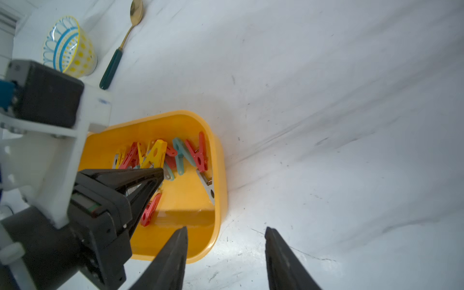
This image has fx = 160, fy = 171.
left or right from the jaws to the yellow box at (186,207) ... Left
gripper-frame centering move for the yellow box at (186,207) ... 66 mm to the left, 108 mm down
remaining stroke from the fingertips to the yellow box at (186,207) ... 124 mm
